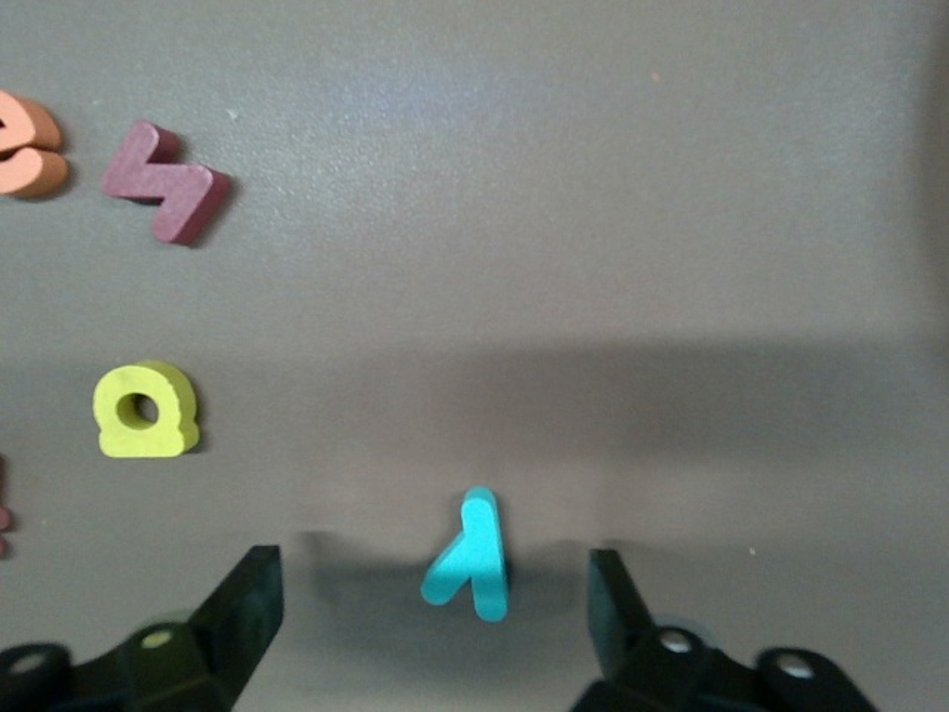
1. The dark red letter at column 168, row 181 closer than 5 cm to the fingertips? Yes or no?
no
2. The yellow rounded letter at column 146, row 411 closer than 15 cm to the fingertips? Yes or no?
yes
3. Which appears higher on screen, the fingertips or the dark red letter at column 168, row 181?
the dark red letter at column 168, row 181
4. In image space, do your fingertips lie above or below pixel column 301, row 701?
above
